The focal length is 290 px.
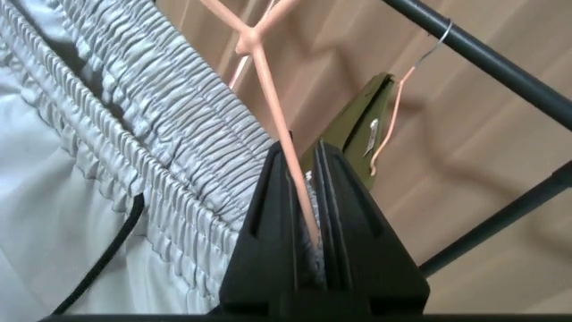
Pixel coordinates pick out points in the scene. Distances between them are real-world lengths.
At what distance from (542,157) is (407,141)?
20.4 centimetres

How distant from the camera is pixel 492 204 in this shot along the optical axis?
517 millimetres

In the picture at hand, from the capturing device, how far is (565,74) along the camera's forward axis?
385mm

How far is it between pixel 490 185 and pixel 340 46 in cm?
36.2

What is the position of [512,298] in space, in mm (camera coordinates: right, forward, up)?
(477, 588, -285)

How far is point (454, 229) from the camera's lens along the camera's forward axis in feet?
1.873

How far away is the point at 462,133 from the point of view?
1.587ft

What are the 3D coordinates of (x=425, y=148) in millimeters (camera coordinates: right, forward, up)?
(260, 521, 22)

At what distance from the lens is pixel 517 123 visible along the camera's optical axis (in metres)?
0.444

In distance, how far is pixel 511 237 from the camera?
53.2 cm

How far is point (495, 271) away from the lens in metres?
0.577

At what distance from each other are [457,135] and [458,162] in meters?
0.053

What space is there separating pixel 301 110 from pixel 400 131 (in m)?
0.206

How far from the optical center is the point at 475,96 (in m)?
0.451

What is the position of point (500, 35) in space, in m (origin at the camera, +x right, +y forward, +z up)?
(0.309, 0.403, 0.179)

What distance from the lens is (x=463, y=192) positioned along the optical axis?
0.530 metres

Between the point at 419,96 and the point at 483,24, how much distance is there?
0.130 meters

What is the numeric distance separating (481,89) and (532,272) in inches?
15.08
